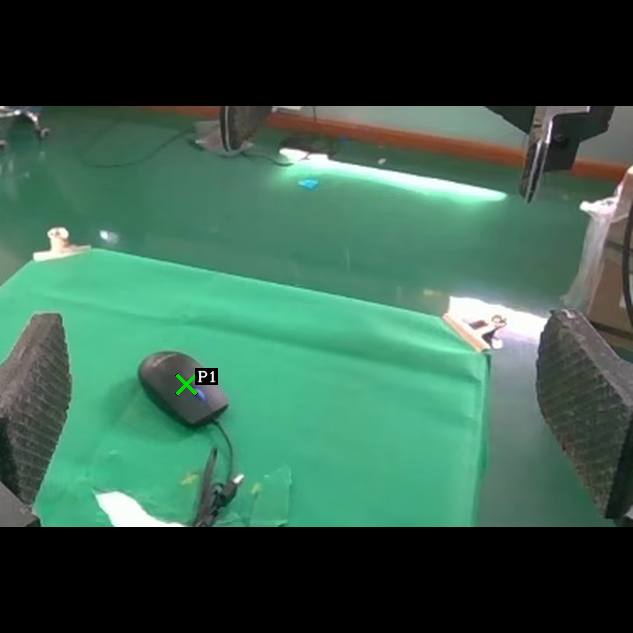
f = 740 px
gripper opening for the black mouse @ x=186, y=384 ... 5.8 centimeters
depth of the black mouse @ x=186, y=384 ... 70.9 centimeters
